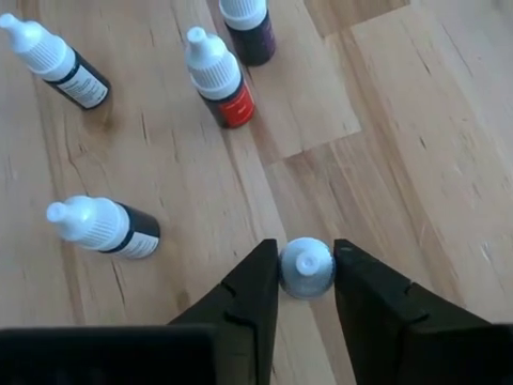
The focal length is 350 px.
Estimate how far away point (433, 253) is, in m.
0.127
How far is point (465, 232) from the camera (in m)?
0.127
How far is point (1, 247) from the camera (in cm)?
15.2
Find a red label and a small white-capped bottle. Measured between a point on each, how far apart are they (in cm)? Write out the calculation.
Red label: pixel (237, 110), depth ≈ 13.9 cm
Small white-capped bottle: pixel (308, 266), depth ≈ 9.0 cm
Offset across the image ≈ 5.7 cm
Depth offset = 13.9 - 9.0 = 4.9 cm
Straight-line distance = sqrt(offset across the image^2 + depth offset^2) = sqrt(5.7^2 + 4.9^2) = 7.5 cm
